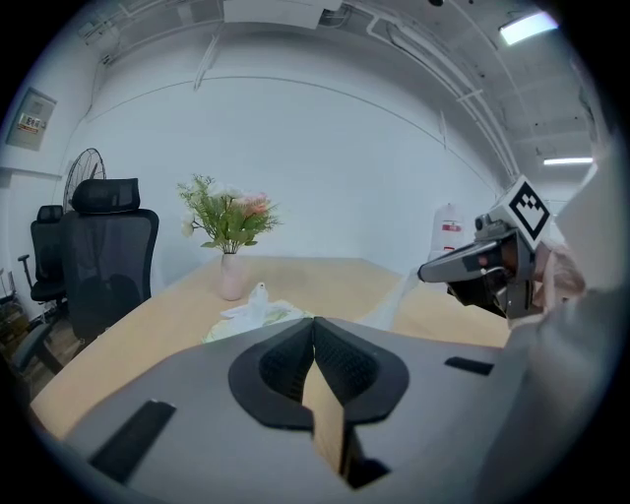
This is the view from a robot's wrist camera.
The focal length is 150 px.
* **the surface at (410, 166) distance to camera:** 1.114 metres
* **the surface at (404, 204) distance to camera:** 1.135 metres
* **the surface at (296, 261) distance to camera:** 0.848 metres
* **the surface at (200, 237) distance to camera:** 0.790 metres
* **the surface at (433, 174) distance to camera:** 1.205 metres
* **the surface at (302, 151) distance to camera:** 0.877 metres
